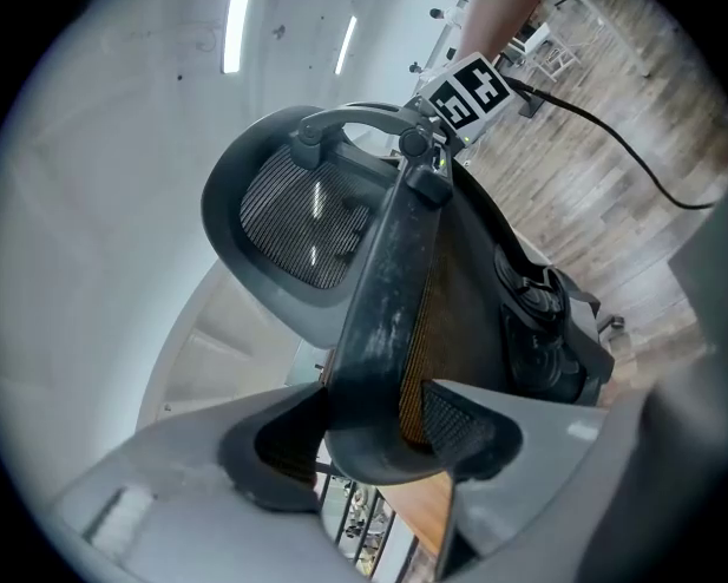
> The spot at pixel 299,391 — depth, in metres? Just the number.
0.093
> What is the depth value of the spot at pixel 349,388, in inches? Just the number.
4.1
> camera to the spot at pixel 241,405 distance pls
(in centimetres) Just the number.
6.5
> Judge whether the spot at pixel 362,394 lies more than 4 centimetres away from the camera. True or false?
true
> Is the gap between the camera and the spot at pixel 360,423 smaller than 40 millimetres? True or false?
false
